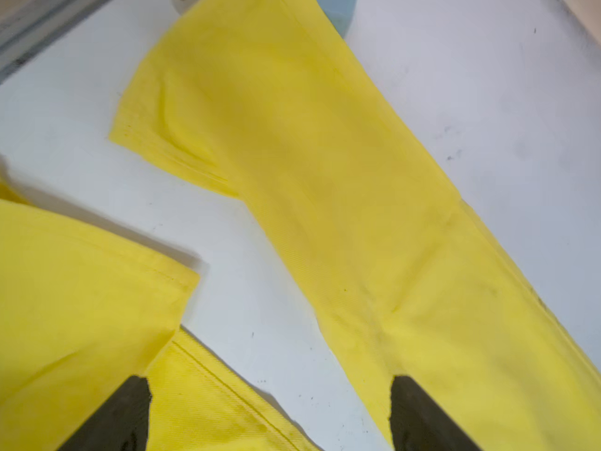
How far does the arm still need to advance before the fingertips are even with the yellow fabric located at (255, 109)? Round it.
9 in.
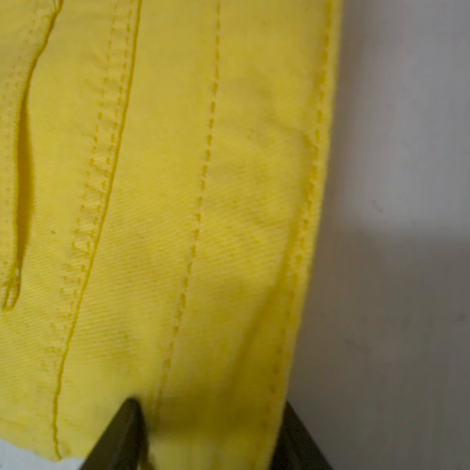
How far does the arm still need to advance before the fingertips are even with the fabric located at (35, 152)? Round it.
2 in.
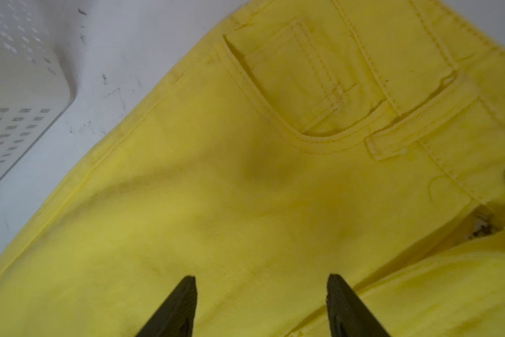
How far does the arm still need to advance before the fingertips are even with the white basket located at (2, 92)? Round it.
4 in.
